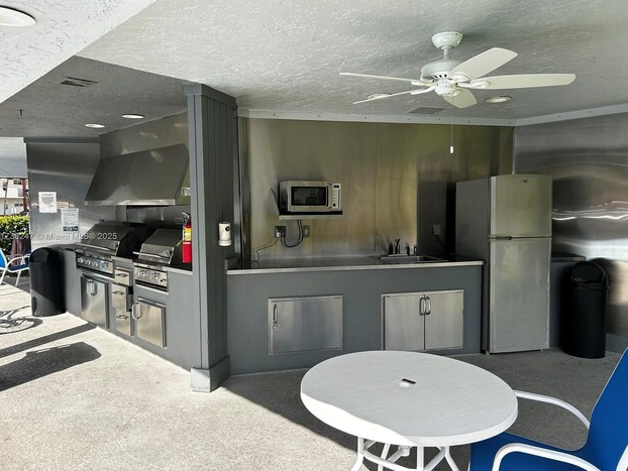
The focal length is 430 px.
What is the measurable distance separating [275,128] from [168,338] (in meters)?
2.41

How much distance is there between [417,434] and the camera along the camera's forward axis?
1488mm

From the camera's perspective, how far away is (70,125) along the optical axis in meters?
5.34

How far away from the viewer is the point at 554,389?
137 inches

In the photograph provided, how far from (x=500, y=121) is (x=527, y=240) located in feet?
5.33

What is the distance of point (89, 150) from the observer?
625cm

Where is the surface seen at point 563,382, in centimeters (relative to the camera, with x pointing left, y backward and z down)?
(-209, -363, 124)

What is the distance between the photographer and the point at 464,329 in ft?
14.1

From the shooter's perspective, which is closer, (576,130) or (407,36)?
(407,36)

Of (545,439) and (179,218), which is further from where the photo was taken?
(179,218)

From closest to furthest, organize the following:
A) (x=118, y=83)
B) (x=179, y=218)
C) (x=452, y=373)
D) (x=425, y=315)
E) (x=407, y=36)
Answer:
(x=452, y=373), (x=407, y=36), (x=118, y=83), (x=425, y=315), (x=179, y=218)

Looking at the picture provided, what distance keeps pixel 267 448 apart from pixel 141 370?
1779mm

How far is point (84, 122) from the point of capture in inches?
203

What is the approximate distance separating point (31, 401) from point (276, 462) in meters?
2.10

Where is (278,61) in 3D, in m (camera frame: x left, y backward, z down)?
(0.24, -2.91, -1.18)

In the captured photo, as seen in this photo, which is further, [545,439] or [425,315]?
[425,315]

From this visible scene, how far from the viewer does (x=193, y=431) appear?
2.85 m

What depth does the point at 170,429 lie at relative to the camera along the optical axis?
2.88 metres

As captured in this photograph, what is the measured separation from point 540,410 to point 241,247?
3.03 meters

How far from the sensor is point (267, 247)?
4687 mm

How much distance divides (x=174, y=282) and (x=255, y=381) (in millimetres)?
1128

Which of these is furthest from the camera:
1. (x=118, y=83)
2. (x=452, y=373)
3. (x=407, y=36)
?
(x=118, y=83)

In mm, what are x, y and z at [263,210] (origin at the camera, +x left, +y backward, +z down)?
(552, -4669, -273)
